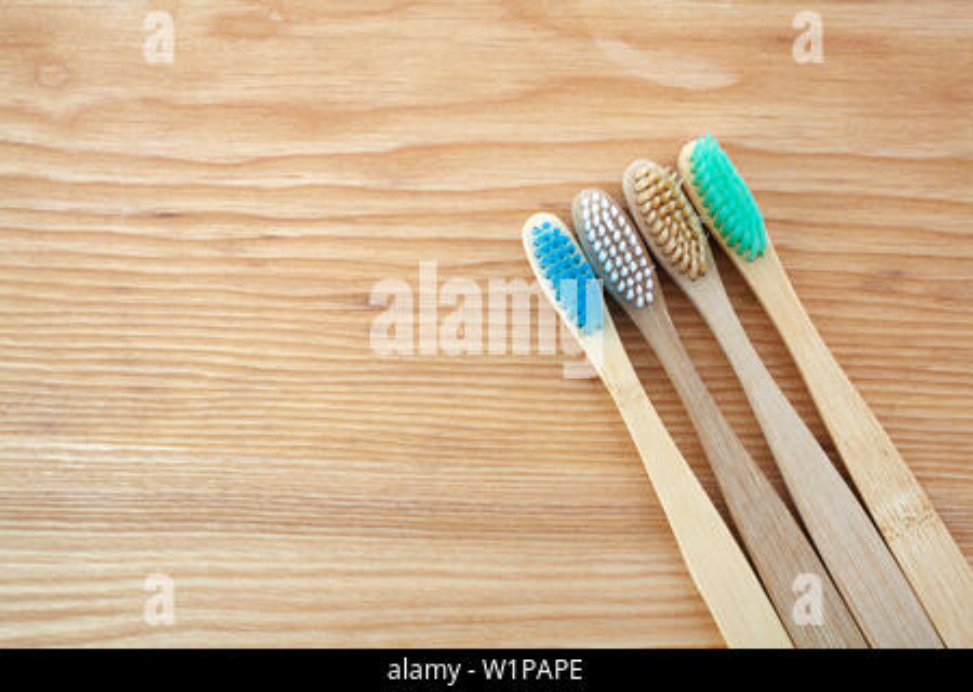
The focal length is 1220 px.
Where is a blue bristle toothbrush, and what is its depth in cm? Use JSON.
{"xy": [654, 444], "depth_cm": 26.9}
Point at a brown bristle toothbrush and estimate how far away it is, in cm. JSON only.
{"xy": [781, 424], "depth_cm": 26.9}
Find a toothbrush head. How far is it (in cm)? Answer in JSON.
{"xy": [723, 197], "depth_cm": 27.4}
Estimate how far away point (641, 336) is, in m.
0.281
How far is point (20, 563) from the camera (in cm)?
27.3
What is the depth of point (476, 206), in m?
0.286
